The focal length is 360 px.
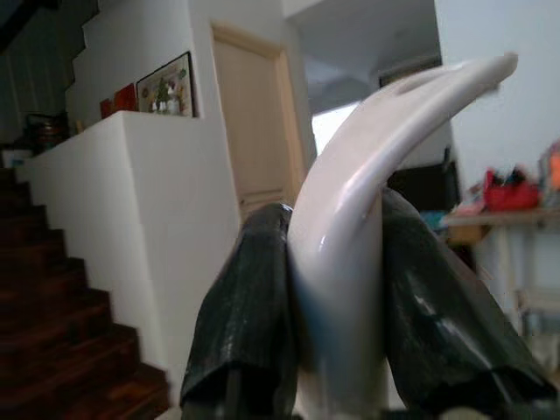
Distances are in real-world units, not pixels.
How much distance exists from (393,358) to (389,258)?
0.055 ft

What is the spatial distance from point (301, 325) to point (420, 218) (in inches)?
1.27

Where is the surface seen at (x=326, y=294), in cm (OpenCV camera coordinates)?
(0.7, 1.6, 6.3)

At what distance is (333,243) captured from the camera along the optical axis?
2.40 inches

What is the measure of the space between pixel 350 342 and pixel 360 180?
0.03 meters

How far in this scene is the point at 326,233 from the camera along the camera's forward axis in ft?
0.20

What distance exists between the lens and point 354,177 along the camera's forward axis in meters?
0.06

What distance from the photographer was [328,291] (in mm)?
62

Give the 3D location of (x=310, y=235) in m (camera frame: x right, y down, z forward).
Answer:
(0.005, 0.006, 0.063)

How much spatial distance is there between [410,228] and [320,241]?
0.02 meters

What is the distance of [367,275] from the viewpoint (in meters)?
0.06

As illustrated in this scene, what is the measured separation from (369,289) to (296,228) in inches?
0.68

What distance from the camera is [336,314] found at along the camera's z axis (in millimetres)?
64

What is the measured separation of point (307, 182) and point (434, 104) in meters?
0.03

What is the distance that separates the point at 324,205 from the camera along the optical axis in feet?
0.21

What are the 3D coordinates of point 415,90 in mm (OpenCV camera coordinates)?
(25, -22, 69)

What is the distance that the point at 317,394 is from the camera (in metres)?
0.07

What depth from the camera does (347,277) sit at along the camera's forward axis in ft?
0.20
